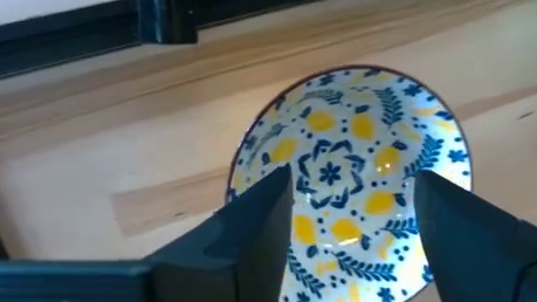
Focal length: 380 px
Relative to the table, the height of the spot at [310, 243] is 2.1 cm.
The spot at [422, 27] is 0.0 cm above the table.
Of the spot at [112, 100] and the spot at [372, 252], the spot at [372, 252] is higher.
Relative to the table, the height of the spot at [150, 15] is 2.8 cm.
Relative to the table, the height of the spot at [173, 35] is 2.8 cm.
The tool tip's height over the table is 11.2 cm.
